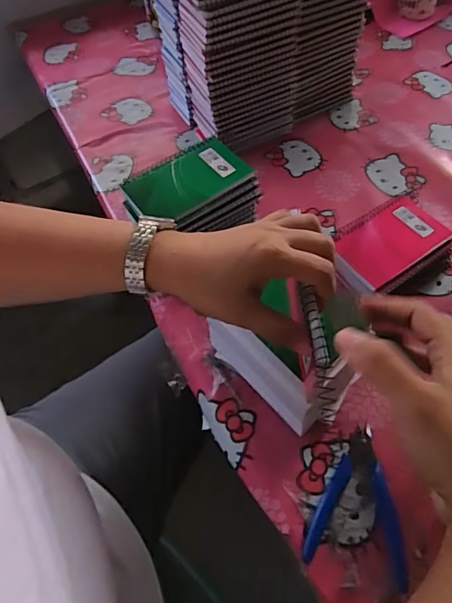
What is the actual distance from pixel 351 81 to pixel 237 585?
3.358ft

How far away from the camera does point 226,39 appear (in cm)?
49.8

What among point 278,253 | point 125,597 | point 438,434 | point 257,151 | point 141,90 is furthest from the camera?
point 141,90

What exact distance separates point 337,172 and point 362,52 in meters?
0.346

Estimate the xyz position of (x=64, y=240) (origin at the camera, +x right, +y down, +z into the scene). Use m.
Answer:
(-0.119, -0.049, 0.340)

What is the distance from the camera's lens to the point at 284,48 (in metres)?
0.554

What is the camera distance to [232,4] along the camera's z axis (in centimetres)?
46.0

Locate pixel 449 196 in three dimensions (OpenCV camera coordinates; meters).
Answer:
(0.317, -0.150, 0.598)

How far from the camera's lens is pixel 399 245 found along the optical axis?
0.520 m

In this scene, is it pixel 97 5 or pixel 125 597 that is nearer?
pixel 125 597

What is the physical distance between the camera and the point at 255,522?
1.127m

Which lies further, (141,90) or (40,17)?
(40,17)

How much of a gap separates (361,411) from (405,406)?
0.237 meters

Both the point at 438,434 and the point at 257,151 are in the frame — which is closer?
the point at 438,434

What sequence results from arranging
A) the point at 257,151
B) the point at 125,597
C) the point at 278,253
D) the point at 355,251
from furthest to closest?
the point at 257,151 > the point at 355,251 > the point at 125,597 > the point at 278,253

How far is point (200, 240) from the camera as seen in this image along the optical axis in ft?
1.098

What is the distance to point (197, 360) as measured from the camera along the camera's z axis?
0.518 metres

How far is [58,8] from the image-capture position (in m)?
0.910

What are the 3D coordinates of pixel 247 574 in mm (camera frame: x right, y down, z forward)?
(52, 545, 1074)

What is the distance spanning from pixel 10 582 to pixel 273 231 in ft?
0.760

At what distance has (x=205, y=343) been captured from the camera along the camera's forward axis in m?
0.527

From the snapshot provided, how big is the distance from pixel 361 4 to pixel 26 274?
0.574m

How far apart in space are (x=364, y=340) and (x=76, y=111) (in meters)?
0.693
